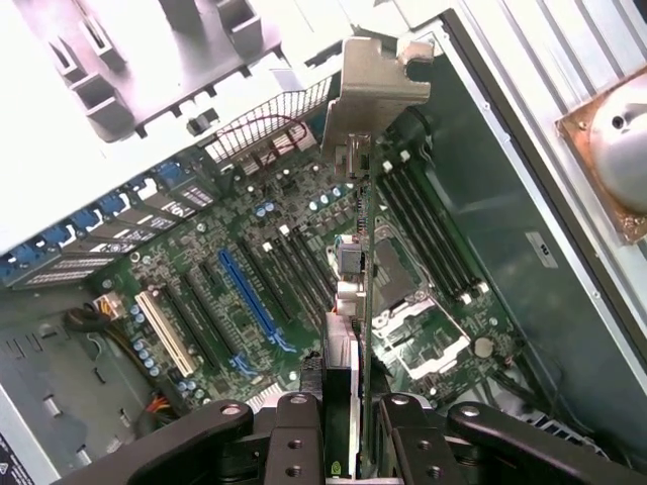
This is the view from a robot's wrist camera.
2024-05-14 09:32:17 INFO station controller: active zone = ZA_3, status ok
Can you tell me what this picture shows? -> It shows a robot gripper holding a circuit card with a metal bracket above the inside of an open computer case.
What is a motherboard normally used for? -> Connecting a computer's components together.
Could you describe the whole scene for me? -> The view looks down into an open computer case with a green motherboard full of slots and connectors. Black gripper fingers at the bottom hold an expansion card upright, with its metal bracket at the top. A row of blue clips runs along the case's edge on the left, and bare metal panels surround the board.
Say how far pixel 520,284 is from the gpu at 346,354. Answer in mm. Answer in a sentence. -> Measured in 3D, the distance from pixel 520,284 to the gpu at 346,354 is 267 millimetres.
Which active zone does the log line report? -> The log line reports the active zone as ZA_3.
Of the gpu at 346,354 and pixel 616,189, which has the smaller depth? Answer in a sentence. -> When the gpu at 346,354 and pixel 616,189 are compared by distance to the camera, the closer is the gpu at 346,354.
